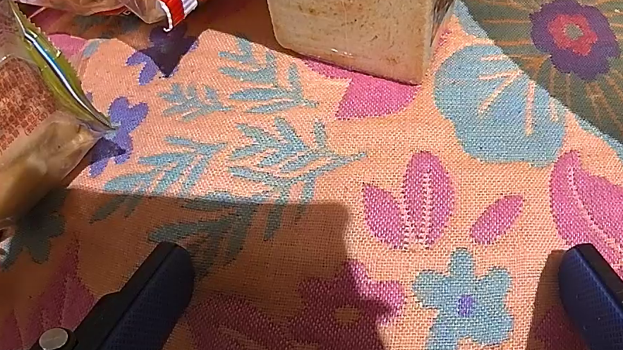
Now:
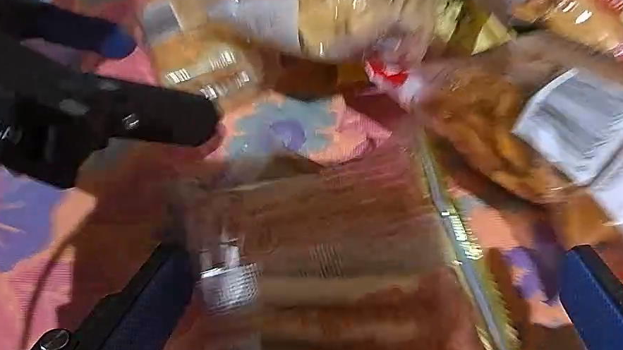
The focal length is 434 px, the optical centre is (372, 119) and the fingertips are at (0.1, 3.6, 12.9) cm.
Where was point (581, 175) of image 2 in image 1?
out of view
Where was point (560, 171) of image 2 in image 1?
out of view
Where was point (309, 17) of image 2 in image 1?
out of view
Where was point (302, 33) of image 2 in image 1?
out of view
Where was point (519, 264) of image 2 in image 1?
[138, 62]
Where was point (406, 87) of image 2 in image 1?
out of view
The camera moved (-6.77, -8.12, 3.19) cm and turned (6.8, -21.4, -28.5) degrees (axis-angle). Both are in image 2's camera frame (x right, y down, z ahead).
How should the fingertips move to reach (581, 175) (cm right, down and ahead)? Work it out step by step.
Same point in image 1: out of view, so can't triangulate
Estimated depth ≈ 12.2 cm
Right of the camera ≈ 6.4 cm
Down from the camera ≈ 1.7 cm
From the fingertips = (right, down, depth) − fingertips = (6.4, 1.7, 12.2) − (0.1, 3.6, 12.9) = (6.3, -1.9, -0.7) cm
Between the fingers? no
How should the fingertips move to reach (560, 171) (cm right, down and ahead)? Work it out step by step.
Same point in image 1: out of view, so can't triangulate
Estimated depth ≈ 12.6 cm
Right of the camera ≈ 5.9 cm
Down from the camera ≈ 1.6 cm
From the fingertips = (right, down, depth) − fingertips = (5.9, 1.6, 12.6) − (0.1, 3.6, 12.9) = (5.8, -2.0, -0.3) cm
Between the fingers? no
